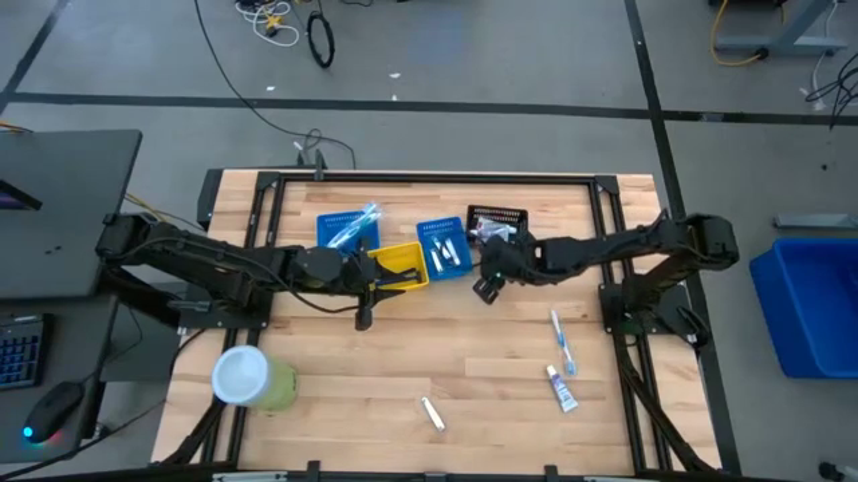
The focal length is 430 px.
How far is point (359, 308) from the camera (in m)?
0.786
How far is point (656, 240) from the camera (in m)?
0.678
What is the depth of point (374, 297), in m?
0.808
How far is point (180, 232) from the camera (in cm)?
70.1
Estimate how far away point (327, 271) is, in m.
0.711
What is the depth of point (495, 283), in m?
0.925
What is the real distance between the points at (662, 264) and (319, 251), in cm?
63.8
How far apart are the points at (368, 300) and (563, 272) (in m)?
0.363
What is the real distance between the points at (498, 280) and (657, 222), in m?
0.344
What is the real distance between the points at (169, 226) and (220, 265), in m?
0.100
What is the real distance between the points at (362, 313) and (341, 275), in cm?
8.2
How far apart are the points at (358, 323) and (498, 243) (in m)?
0.331
